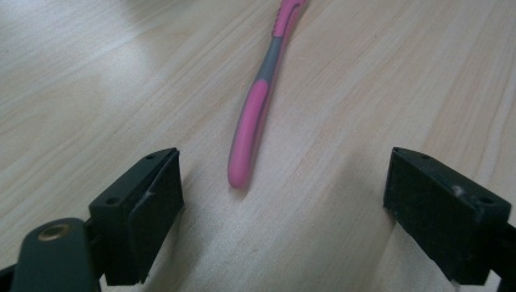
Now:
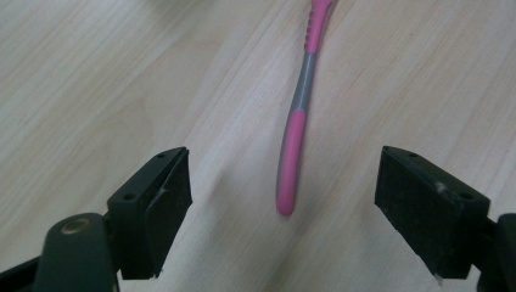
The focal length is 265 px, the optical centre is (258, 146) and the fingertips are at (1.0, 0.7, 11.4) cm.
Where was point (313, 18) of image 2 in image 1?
[281, 12]
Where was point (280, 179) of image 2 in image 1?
[234, 149]
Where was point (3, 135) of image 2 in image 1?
out of view
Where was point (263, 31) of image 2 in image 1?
[234, 27]
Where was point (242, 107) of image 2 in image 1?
[204, 86]
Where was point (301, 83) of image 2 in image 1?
[266, 58]
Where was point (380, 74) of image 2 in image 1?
[348, 65]
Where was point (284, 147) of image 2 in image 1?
[242, 114]
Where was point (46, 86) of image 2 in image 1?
out of view
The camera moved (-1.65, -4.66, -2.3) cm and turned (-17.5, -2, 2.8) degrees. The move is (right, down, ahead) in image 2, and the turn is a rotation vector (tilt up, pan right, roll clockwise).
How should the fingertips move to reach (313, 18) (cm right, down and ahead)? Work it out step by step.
Match in image 1: (281, 12)
Lens distortion: small
Corrected for the turn = (281, 12) rotated by (17.5, 2, -2.8) degrees = (287, -115)
Disparity in y = -115 - 18 = -133 px
Pixels from centre = -115 - 146 = -261 px
Depth = (focal length * move down - pixels from centre * move ahead) / disparity = (265 * (-4.66) - (-261) * (-2.3)) / (-133) = (-1234.9 - 600.3) / (-133) = -1835.2 / (-133) = 13.8 cm
Right of the camera = (x - centre x) * depth / focal length = (313 - 258) * 13.8 / 265 = 2.9 cm
Down from the camera = (y - centre y) * depth / focal length = (18 - 146) * 13.8 / 265 = -6.7 cm
Offset = (right, down, depth) - fingertips = (2.9, -6.7, 13.8) - (1.0, 0.7, 11.4) = (1.9, -7.4, 2.4) cm
Would closing now pinch that exact spot? no
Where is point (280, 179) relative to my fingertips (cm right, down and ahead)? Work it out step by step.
Match in image 1: (234, 149)
Lens distortion: small
Corrected for the turn = (234, 149) rotated by (17.5, 2, -2.8) degrees = (241, 67)
Disparity in y = 67 - 179 = -112 px
Pixels from centre = 67 - 146 = -79 px
Depth = (focal length * move down - pixels from centre * move ahead) / disparity = (265 * (-4.66) - (-79) * (-2.3)) / (-112) = (-1234.9 - 181.7) / (-112) = -1416.6 / (-112) = 12.6 cm
Right of the camera = (x - centre x) * depth / focal length = (280 - 258) * 12.6 / 265 = 1.0 cm
Down from the camera = (y - centre y) * depth / focal length = (179 - 146) * 12.6 / 265 = 1.6 cm
Offset = (right, down, depth) - fingertips = (1.0, 1.6, 12.6) - (1.0, 0.7, 11.4) = (0.0, 0.9, 1.2) cm
Would closing now pinch that exact spot? maybe
